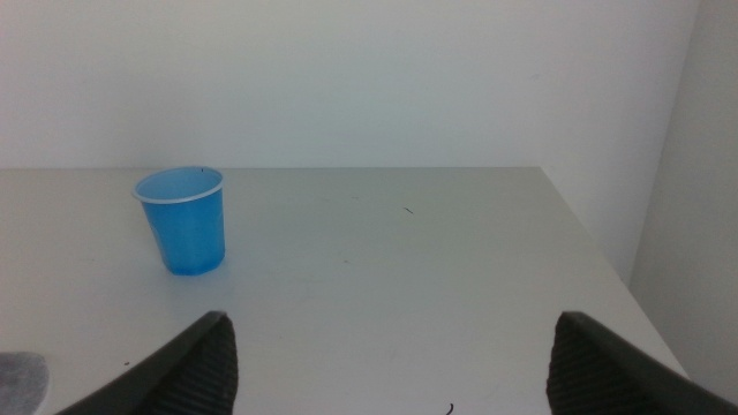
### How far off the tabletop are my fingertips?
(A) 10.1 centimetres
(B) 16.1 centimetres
B

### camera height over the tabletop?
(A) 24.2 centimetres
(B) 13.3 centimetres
A

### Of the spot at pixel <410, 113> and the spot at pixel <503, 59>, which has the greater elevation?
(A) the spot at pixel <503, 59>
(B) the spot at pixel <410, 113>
A

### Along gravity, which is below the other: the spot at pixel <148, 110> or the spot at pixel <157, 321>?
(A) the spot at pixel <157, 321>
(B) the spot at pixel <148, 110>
A

